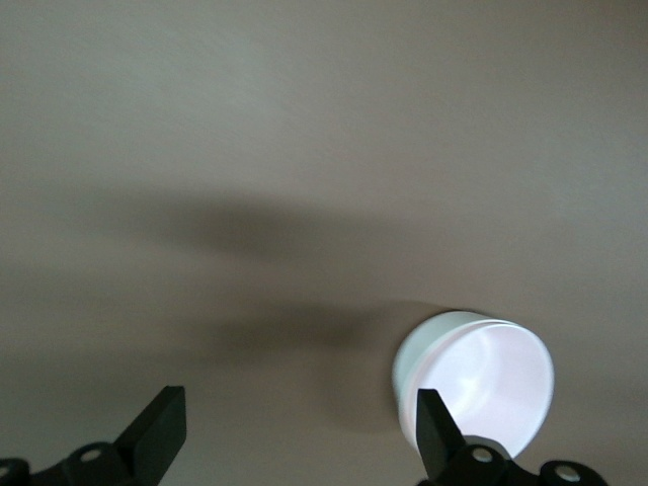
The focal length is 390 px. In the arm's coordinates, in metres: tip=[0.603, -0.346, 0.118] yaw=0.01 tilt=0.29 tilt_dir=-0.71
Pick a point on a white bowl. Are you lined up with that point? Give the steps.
White bowl: at (489, 367)
Where the gripper would land: (274, 289)
Offset right in the image: about 0.170 m
Offset up in the image: about -0.081 m
Image right, in the arm's axes = (cos(yaw), sin(yaw)) = (cos(0.01), sin(0.01)) = (1.000, 0.010)
Image up, in the arm's axes = (-sin(yaw), cos(yaw)) = (-0.010, 1.000)
Move = offset right * image right + offset up * image up = 0.170 * (1.000, 0.010) + (-0.081) * (-0.010, 1.000) = (0.171, -0.079) m
Goal = tip + move = (0.603, -0.346) + (0.171, -0.079) = (0.774, -0.425) m
Length of the move = sqrt(0.171^2 + (-0.079)^2) = 0.188 m
Lined up (within 0.02 m)? 0.188 >= 0.02, so no
